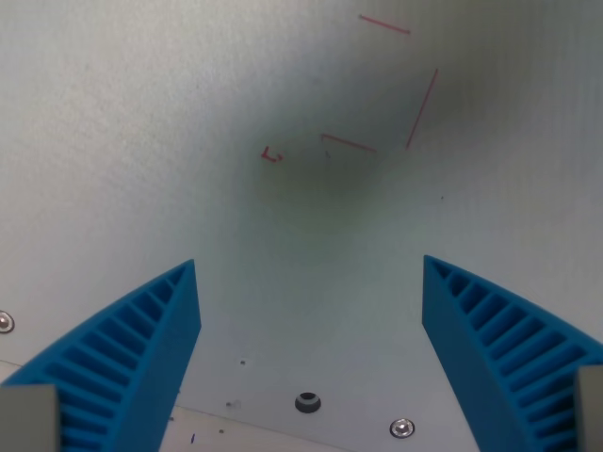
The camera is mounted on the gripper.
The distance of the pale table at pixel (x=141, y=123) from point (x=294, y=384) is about 20.8 centimetres.
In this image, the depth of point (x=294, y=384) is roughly 40.8 centimetres.
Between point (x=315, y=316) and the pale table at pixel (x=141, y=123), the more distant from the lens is point (x=315, y=316).
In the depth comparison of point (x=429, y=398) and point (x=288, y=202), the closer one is point (x=288, y=202).
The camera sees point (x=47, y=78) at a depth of 31.4 centimetres.
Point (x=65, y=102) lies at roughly 32.0 centimetres from the camera.
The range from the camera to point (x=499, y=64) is 30.8 centimetres.
